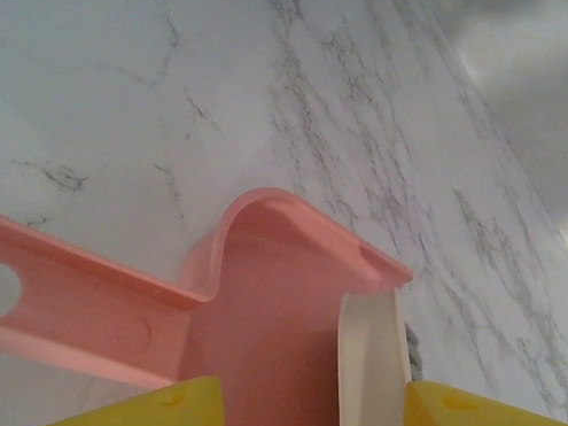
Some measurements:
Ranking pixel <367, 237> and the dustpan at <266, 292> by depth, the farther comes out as pixel <367, 237>.
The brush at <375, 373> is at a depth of 15.1cm.
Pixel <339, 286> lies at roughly 21.5cm from the camera.
